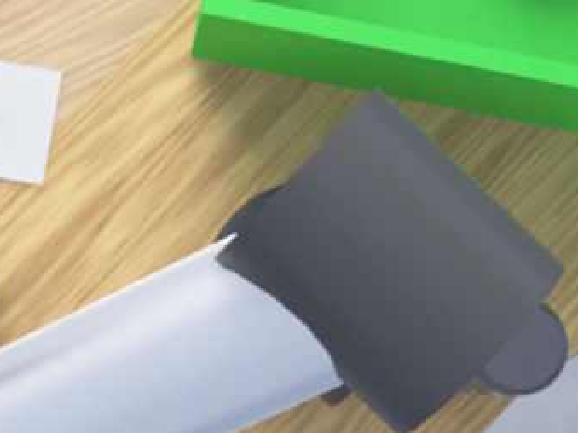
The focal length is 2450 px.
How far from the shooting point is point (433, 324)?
90.5 centimetres

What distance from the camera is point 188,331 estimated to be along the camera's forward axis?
0.94 metres

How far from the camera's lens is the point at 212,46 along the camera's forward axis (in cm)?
137.0

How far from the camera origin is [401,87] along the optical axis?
1390 millimetres

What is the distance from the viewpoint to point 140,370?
94.9 centimetres

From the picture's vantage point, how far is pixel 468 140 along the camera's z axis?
1.44 metres

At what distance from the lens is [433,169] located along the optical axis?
0.92 m
